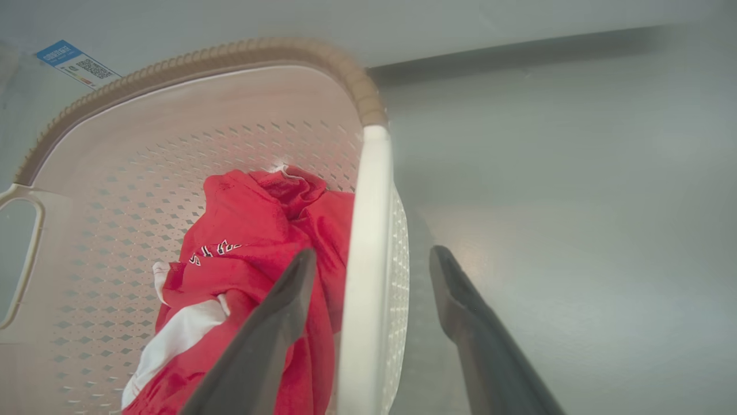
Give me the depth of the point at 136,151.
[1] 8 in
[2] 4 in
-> 1
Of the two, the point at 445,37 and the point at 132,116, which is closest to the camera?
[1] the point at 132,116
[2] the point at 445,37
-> 1
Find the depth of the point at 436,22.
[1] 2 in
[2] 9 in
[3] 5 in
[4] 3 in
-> 2
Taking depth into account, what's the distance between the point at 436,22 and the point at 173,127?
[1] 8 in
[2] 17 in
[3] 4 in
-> 1
